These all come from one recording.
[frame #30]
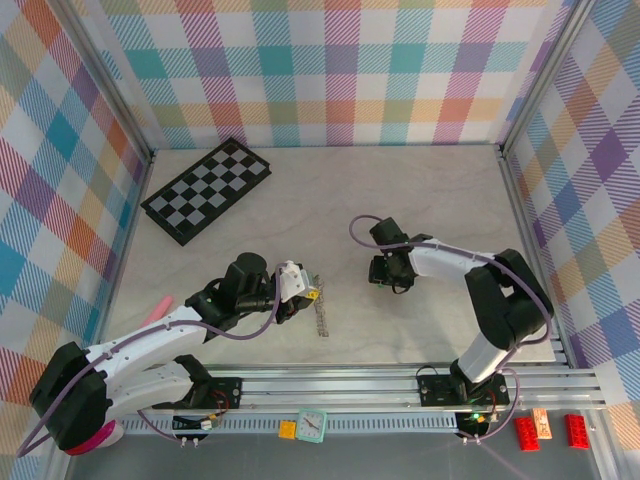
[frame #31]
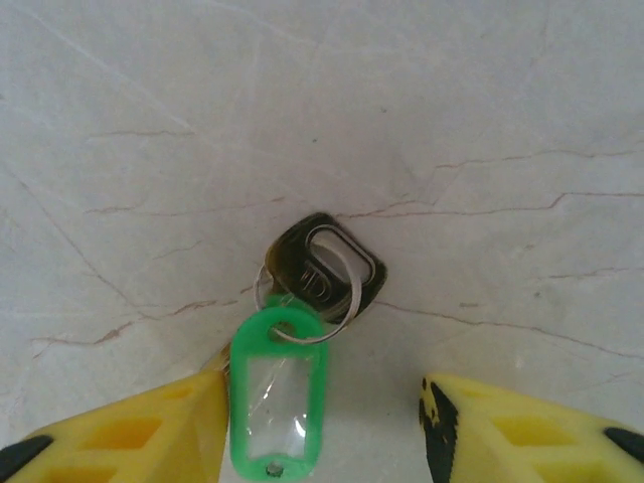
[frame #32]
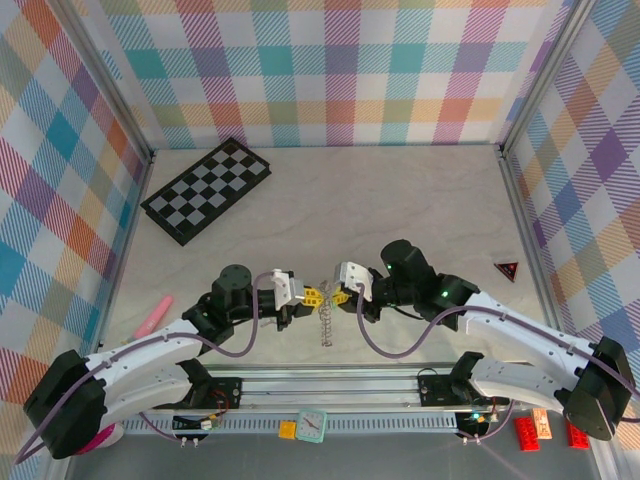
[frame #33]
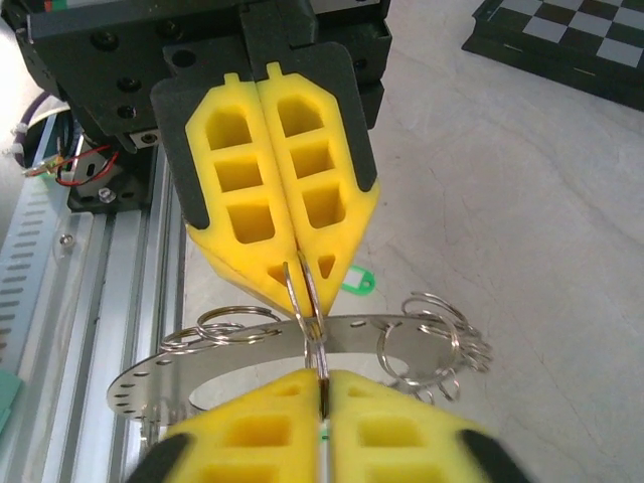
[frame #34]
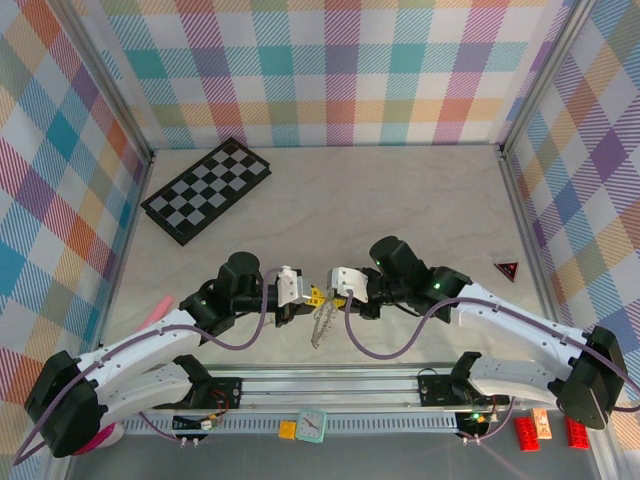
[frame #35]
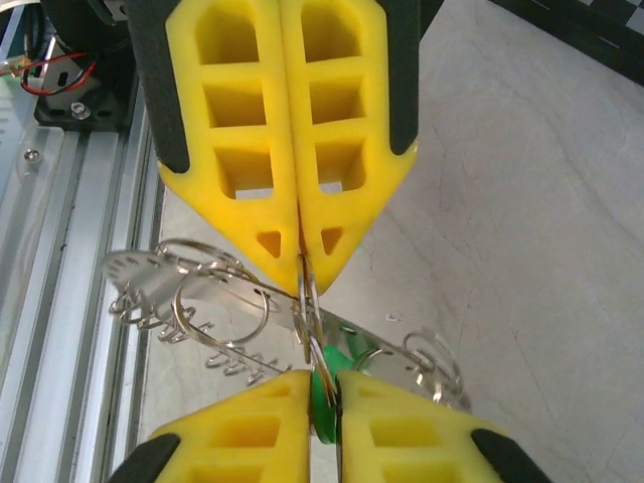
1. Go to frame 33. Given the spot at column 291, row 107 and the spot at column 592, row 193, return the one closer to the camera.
the spot at column 291, row 107
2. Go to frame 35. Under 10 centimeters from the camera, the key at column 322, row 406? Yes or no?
yes
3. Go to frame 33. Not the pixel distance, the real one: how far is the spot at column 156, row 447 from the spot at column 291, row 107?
8.0 centimeters
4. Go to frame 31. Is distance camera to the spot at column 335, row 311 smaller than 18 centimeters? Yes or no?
yes
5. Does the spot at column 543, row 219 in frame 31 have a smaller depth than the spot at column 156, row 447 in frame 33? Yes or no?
no
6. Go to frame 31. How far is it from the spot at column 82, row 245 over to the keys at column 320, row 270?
5.8 centimeters
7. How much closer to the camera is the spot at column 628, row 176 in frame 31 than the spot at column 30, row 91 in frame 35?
22.9 centimeters
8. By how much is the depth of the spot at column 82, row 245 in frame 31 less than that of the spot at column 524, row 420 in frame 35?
16.5 centimeters
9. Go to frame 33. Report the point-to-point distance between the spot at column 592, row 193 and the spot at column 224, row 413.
40.8 centimeters
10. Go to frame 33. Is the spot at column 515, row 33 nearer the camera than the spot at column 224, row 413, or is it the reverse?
the spot at column 224, row 413
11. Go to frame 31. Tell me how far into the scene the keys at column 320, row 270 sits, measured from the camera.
8.7 centimeters
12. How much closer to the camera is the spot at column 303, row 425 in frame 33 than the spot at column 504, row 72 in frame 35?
33.2 centimeters
